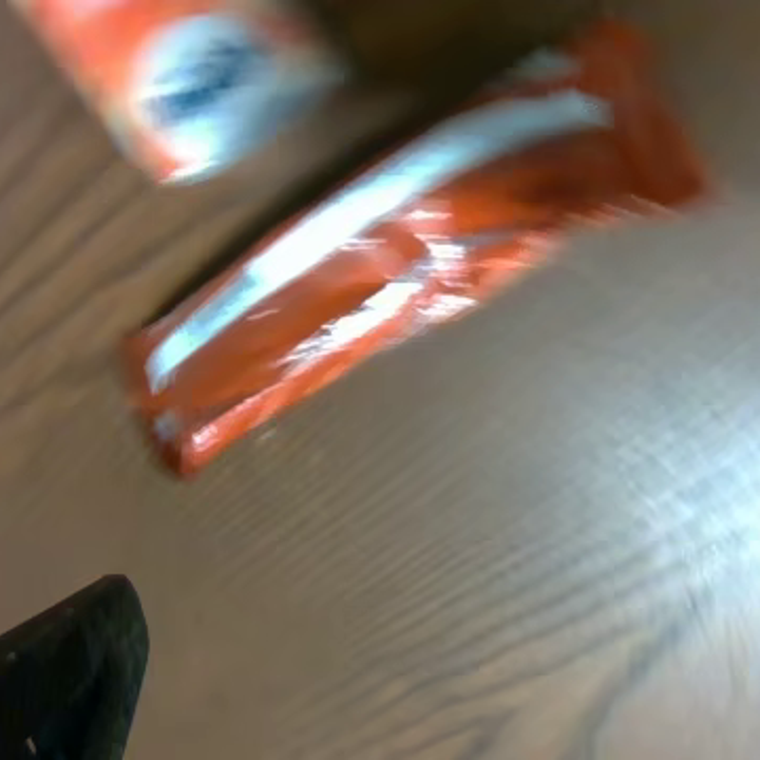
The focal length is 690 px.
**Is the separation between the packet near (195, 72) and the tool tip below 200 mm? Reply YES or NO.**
YES.

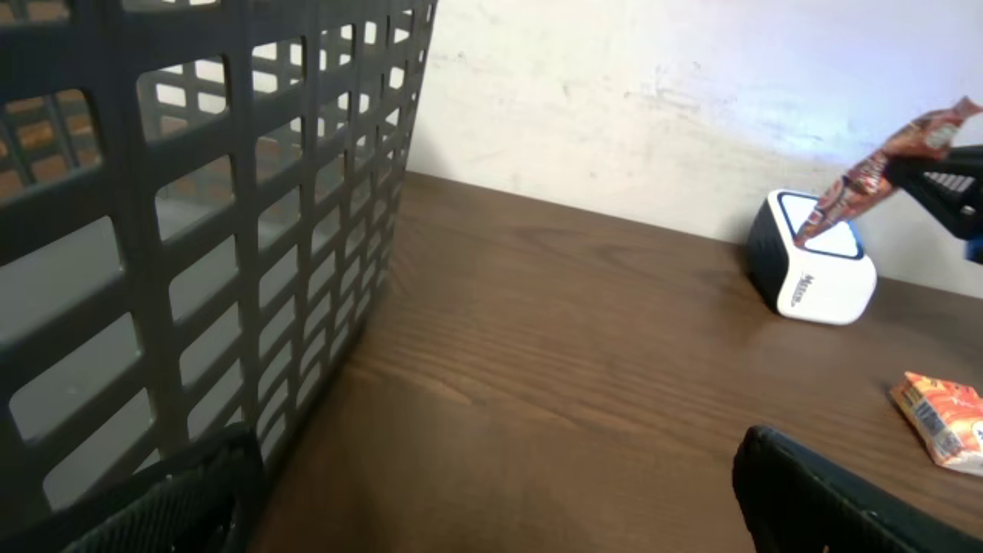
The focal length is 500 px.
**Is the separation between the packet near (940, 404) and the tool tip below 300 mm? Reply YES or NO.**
NO.

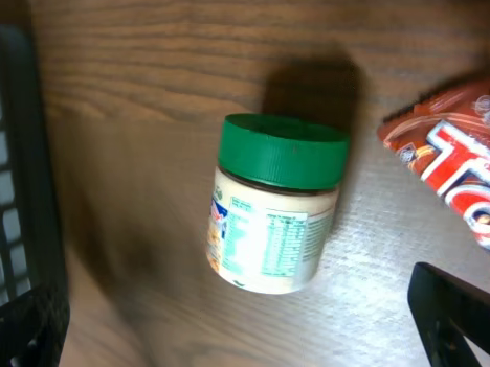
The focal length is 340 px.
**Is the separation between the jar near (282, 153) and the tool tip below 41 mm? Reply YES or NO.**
NO.

